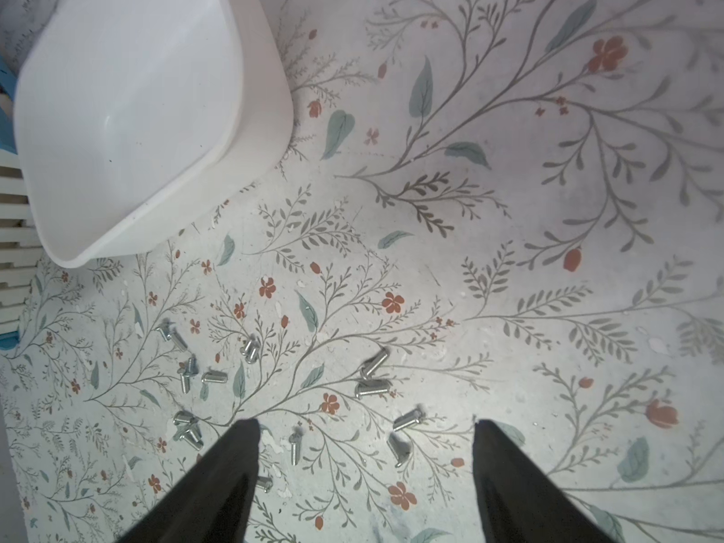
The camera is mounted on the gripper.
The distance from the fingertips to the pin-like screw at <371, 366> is 11.1 cm.
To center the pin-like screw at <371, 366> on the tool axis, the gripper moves 0.4 cm right and 6.1 cm down.
